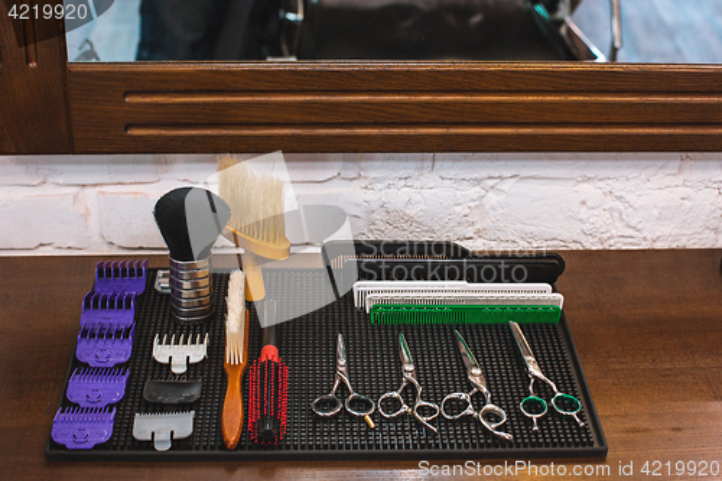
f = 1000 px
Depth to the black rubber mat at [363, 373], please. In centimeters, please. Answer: It's about 87.2 cm away.
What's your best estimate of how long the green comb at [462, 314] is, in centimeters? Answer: I make the green comb at [462, 314] about 17.5 cm.
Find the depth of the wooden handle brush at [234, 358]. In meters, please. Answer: Depth: 0.861 m.
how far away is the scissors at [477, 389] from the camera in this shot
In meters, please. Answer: 0.855 m.
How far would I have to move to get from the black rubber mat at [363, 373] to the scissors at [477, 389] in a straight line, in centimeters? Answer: About 10.0 cm apart.
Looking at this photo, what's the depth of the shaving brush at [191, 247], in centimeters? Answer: Roughly 86.1 cm from the viewpoint.
